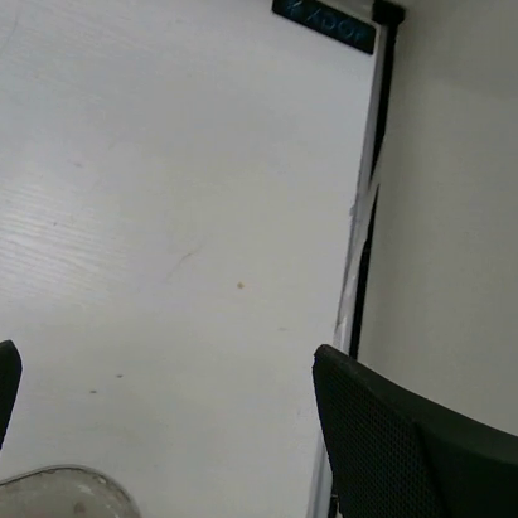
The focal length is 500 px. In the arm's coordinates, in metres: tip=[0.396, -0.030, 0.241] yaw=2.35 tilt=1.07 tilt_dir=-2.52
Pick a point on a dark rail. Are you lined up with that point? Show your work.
Dark rail: pixel (362, 280)
Spot straight below the gripper: (94, 367)
Gap right in the picture ~ 0.243 m
Gap up in the picture ~ 0.083 m
Picture right, in the arm's axes = (cos(yaw), sin(yaw)) = (cos(2.35), sin(2.35)) = (-0.703, 0.711)
Picture up, in the arm's axes = (-sin(yaw), cos(yaw)) = (-0.711, -0.703)
Move = gap right * picture right + gap up * picture up = 0.243 * (-0.703, 0.711) + 0.083 * (-0.711, -0.703) = (-0.230, 0.114) m
New position = tip + move = (0.396, -0.030) + (-0.230, 0.114) = (0.166, 0.084) m
Length of the move = sqrt((-0.230)**2 + 0.114**2) = 0.257 m
Lined up (within 0.02 m)? 0.257 >= 0.02, so no
